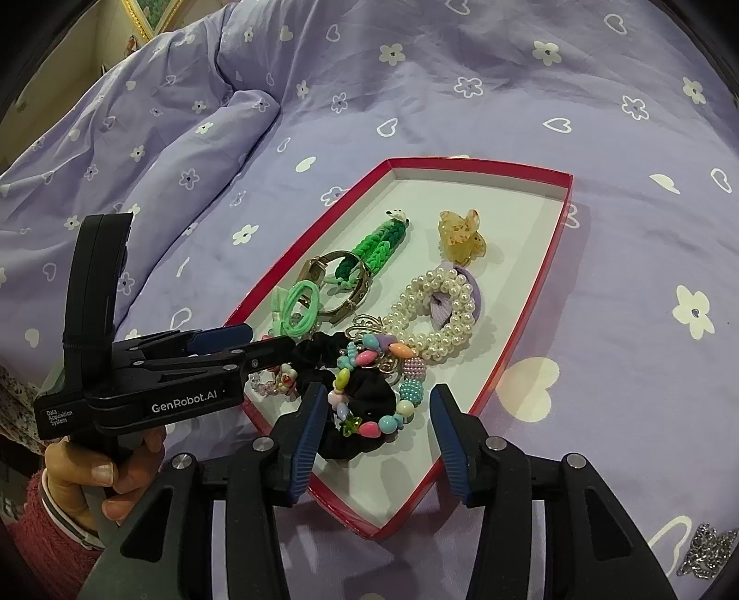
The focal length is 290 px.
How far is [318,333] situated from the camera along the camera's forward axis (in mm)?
191

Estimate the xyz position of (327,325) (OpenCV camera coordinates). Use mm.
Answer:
(-37, 6, 216)

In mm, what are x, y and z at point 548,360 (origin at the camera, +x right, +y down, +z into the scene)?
(96, 24, 136)

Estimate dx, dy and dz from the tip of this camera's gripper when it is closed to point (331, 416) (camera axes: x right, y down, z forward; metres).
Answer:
(-0.026, 0.020, 0.025)

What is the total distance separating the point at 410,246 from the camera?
235 mm

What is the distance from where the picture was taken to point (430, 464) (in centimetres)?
13.1

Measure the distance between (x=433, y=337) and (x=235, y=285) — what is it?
0.240m

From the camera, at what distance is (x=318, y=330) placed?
214 millimetres

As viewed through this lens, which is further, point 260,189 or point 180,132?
point 180,132

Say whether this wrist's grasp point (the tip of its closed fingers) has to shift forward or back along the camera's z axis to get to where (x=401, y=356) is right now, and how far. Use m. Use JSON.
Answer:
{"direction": "forward", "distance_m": 0.030}

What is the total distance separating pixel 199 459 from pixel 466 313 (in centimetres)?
21.9

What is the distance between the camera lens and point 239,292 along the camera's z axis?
28.4 centimetres

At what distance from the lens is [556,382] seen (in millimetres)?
127

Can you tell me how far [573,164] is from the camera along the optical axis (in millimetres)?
201

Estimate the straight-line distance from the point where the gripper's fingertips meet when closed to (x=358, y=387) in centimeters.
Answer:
2.8

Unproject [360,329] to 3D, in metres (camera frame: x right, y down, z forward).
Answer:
(-0.010, 0.008, 0.187)

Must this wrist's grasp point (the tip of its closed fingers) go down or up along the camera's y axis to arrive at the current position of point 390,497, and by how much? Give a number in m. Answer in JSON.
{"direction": "down", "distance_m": 0.058}

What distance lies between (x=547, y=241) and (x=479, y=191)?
0.311ft

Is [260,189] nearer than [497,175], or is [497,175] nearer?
[497,175]

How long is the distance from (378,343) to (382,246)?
0.103m

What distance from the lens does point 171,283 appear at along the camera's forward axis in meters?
0.372

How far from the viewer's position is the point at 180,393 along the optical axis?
10.3cm

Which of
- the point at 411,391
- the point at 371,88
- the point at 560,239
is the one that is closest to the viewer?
the point at 411,391

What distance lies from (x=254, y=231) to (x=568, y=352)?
37.6cm

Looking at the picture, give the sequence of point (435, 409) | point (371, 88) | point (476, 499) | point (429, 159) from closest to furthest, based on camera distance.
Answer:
point (476, 499), point (435, 409), point (429, 159), point (371, 88)

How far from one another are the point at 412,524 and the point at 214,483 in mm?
99

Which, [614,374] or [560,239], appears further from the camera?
[560,239]
